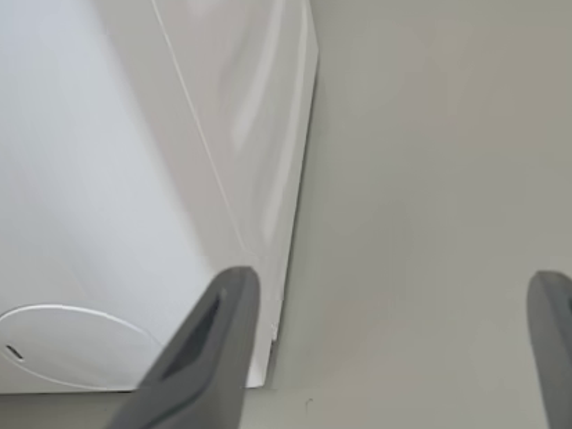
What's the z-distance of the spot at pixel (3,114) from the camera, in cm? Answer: 30.2 centimeters
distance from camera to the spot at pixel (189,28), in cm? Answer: 34.1 centimeters
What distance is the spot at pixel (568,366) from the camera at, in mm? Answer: 84 millimeters
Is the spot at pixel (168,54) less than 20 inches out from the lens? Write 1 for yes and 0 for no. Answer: 1
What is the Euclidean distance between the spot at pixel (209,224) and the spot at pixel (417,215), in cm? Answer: 24.8 centimeters
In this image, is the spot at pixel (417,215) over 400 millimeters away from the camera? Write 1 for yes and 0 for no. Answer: 1
